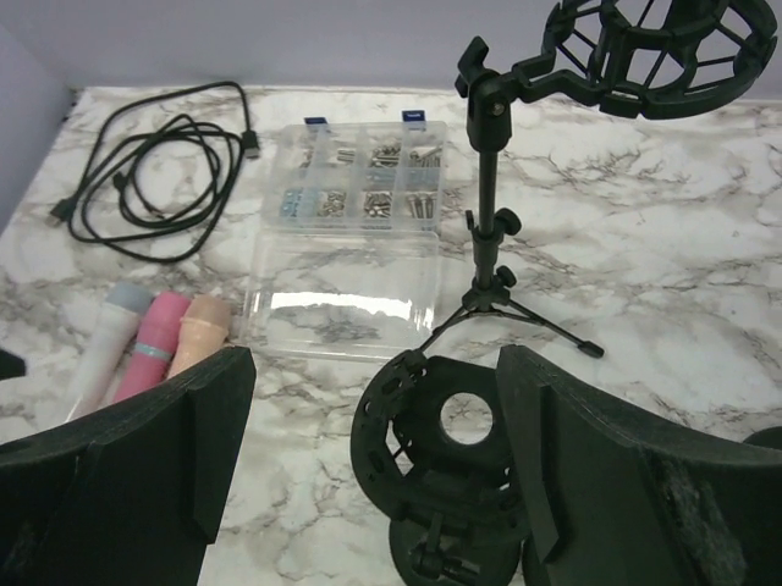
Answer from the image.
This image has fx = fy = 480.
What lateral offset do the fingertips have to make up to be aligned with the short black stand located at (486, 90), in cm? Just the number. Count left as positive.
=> -4.9
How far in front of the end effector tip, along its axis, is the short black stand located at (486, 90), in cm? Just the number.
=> 12.9
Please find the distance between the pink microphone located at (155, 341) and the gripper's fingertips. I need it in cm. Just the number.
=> 41.7
